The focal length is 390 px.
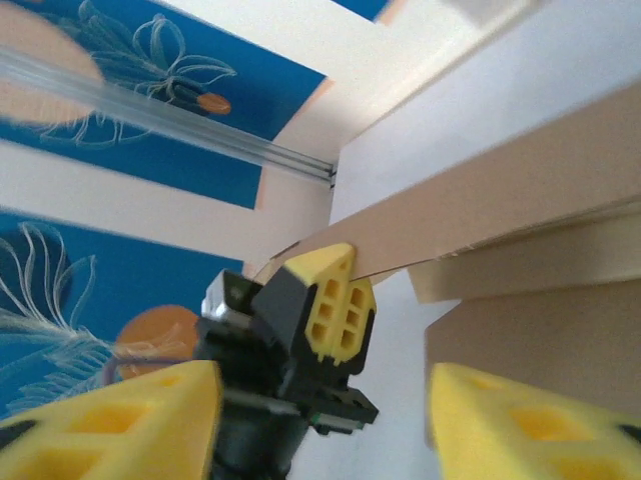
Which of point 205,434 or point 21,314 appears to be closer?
point 205,434

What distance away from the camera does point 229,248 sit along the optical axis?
768 millimetres

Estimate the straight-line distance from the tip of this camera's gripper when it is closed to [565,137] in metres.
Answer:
0.114

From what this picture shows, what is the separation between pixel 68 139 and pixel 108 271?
0.241 m

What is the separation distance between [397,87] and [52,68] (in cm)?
57.2

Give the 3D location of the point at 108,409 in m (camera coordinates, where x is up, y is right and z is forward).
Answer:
(-0.031, -0.039, 0.072)

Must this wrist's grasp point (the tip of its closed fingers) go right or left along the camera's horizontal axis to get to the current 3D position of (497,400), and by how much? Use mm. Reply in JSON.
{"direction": "right", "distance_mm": 31}

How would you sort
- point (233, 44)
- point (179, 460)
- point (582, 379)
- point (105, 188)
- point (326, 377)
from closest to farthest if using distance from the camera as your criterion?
point (179, 460) < point (326, 377) < point (582, 379) < point (233, 44) < point (105, 188)

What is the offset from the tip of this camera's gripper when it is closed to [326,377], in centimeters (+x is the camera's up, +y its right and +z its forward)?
(-3.6, 0.2, 10.6)

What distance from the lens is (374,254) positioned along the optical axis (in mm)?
206

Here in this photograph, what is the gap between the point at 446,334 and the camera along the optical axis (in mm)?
423

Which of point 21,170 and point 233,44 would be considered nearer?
point 233,44

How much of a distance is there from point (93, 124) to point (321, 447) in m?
0.670

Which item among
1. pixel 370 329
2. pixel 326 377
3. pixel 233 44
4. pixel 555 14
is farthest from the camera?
pixel 233 44

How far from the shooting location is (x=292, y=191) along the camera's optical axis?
849 mm

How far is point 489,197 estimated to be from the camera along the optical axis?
0.153 metres

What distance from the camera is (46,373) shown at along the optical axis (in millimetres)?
605

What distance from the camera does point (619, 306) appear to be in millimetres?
280

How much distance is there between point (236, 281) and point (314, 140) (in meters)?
0.552

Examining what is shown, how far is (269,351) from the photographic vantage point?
213mm

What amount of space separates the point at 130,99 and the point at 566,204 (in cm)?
75.5

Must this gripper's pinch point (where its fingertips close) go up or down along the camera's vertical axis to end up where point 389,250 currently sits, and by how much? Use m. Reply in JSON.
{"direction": "up", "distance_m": 0.028}

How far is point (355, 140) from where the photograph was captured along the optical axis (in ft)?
2.464

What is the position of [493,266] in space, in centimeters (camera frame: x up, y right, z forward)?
(-2.6, 16.8, 37.8)

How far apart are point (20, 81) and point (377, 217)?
735 millimetres

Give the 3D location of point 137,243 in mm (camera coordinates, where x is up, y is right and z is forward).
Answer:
(-6, -321, 697)

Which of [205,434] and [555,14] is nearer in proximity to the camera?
[205,434]
